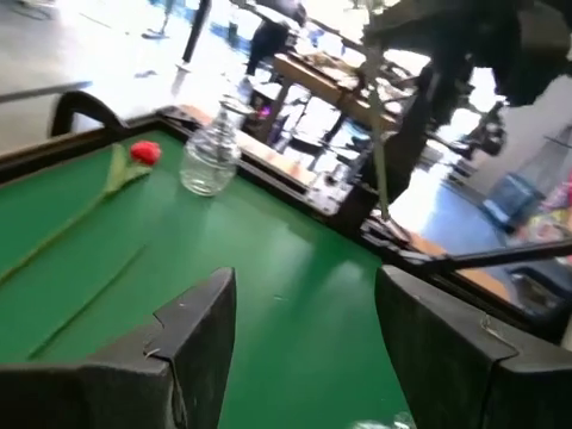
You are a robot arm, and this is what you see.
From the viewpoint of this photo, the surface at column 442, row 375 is 0.073 m away.
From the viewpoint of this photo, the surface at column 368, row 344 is 0.450 m away.
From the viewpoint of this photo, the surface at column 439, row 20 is 0.306 m away.
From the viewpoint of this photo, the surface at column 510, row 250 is 0.597 m away.
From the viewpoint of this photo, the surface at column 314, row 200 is 0.649 m away.
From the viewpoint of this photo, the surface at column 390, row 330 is 0.095 m away.
